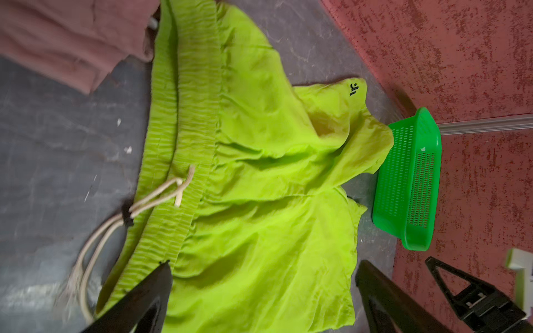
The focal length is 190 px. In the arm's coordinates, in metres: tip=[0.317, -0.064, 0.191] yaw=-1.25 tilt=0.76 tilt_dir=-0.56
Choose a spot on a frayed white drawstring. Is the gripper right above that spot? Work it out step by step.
Frayed white drawstring: at (75, 289)
Spot straight below the gripper: (179, 208)
Error right in the image ≈ -0.095 m
Error up in the image ≈ -0.066 m
Image right, in the arm's axes = (cos(yaw), sin(yaw)) = (cos(-1.25), sin(-1.25)) = (0.315, -0.949)
Image up, in the arm's axes = (-sin(yaw), cos(yaw)) = (0.949, 0.315)
Move = error right · image right + error up · image up = -0.095 · (0.315, -0.949) + (-0.066) · (0.949, 0.315) = (-0.093, 0.069) m
Target = tip + move = (0.317, -0.064) + (-0.093, 0.069) = (0.224, 0.005) m
Distance to move = √((-0.093)² + 0.069²) = 0.116 m
Lined up (within 0.02 m)? 0.116 ≥ 0.02, so no
